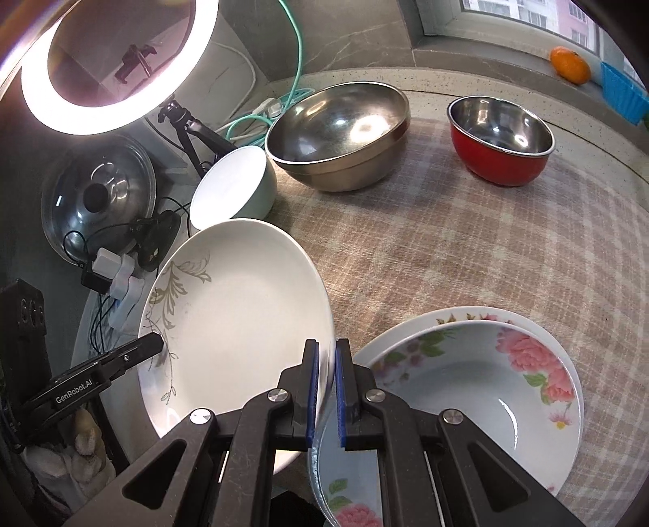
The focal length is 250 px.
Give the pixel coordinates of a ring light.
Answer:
[118,61]

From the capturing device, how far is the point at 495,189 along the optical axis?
0.615 ft

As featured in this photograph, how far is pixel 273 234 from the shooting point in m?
0.151

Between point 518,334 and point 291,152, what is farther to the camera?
point 291,152

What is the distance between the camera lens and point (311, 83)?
0.407 meters

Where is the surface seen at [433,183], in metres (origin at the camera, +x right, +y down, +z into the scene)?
(0.104, -0.095, 0.214)

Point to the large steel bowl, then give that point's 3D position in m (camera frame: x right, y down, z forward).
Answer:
(341, 134), at (0.016, -0.158, 0.235)

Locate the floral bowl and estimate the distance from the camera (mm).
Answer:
(467, 389), 136 mm

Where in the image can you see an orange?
(570, 65)

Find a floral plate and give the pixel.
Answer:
(458,314)

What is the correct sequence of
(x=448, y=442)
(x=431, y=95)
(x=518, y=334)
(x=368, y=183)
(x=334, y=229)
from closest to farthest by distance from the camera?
(x=448, y=442)
(x=518, y=334)
(x=368, y=183)
(x=334, y=229)
(x=431, y=95)

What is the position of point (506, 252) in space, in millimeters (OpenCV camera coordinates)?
(148, -24, 166)

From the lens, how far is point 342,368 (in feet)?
0.305

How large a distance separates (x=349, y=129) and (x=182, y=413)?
0.309 m

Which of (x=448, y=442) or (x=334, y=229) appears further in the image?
(x=334, y=229)

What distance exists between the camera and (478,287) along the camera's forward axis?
170 millimetres

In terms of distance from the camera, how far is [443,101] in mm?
298

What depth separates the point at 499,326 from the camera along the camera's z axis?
0.394 feet

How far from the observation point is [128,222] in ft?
1.389

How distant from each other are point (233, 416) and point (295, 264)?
0.094 meters

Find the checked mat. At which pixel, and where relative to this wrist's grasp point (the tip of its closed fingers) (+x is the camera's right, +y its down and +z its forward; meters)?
(426, 251), offset (0.082, -0.061, 0.065)

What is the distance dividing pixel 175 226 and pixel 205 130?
0.656ft

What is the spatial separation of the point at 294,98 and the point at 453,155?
349mm
